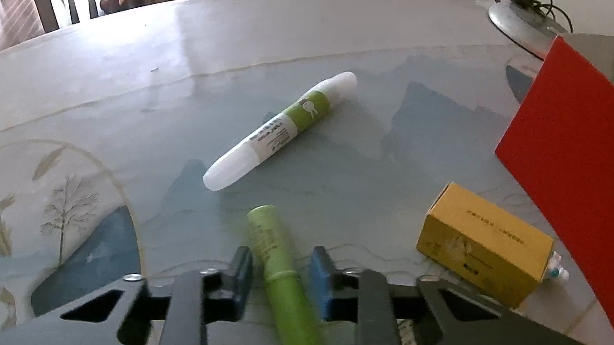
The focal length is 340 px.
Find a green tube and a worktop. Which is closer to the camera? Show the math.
Green tube: pixel (282, 280), depth ≈ 14.2 cm
Worktop: pixel (239, 28), depth ≈ 32.1 cm
Depths: 14.2 < 32.1
Closer to the camera: green tube
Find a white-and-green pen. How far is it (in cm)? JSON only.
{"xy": [280, 131], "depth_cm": 20.7}
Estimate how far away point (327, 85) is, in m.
0.235
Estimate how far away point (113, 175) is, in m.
0.198
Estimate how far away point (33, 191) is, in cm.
18.7
